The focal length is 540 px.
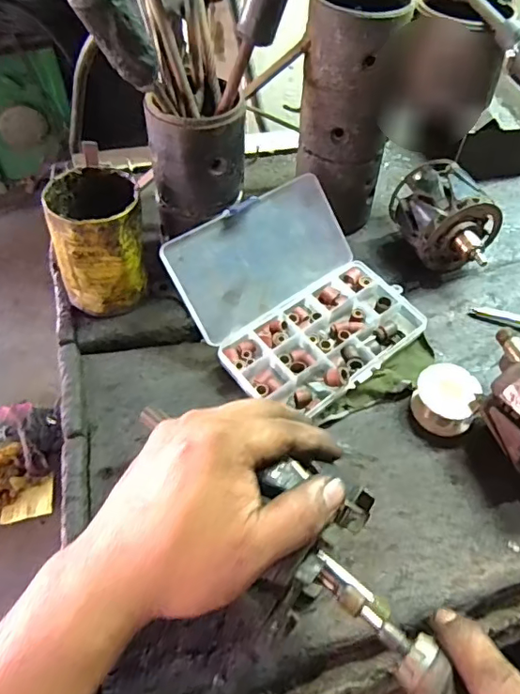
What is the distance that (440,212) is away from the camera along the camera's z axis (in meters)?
0.494

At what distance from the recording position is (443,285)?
0.547 metres

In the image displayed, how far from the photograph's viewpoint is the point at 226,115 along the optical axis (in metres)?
0.411

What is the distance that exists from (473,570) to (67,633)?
0.879 ft

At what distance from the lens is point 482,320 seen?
51.9cm

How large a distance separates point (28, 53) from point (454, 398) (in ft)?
6.178

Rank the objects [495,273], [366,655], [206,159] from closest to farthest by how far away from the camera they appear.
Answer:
[366,655] → [206,159] → [495,273]

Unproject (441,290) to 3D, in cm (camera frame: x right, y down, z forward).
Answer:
(18.8, -5.9, 54.0)

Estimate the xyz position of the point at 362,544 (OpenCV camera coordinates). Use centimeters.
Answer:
(7.6, 14.2, 40.2)

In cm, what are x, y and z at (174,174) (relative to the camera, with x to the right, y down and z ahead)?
(-7.2, -14.7, 44.5)

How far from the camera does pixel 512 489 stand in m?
0.420

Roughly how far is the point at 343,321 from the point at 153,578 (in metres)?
0.288

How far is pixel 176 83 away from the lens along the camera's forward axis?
42.3 centimetres

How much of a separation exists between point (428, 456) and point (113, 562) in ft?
0.863

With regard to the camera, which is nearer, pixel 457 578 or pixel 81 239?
pixel 457 578

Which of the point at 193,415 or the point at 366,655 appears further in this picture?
the point at 366,655

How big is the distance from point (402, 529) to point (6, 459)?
3.657 feet

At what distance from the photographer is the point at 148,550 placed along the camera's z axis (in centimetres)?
28.0

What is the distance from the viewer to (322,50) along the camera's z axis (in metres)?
0.435

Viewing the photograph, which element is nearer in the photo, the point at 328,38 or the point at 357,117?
the point at 328,38

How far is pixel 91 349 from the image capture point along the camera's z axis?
497 mm

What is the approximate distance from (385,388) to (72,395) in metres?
0.260

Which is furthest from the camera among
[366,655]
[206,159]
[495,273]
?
[495,273]
